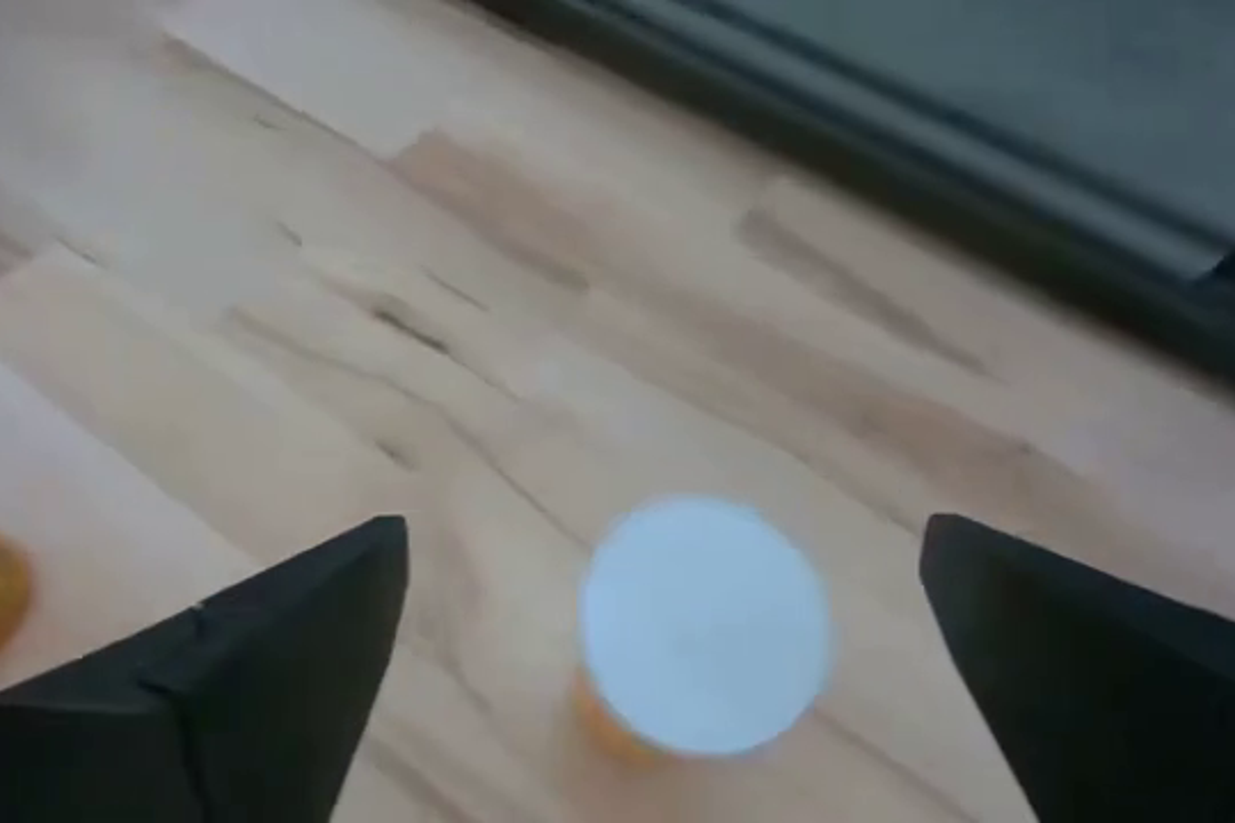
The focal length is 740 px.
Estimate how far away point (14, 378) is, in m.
0.21
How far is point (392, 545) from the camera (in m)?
0.10
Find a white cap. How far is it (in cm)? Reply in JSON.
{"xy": [703, 604], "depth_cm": 12.8}
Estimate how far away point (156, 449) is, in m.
0.21
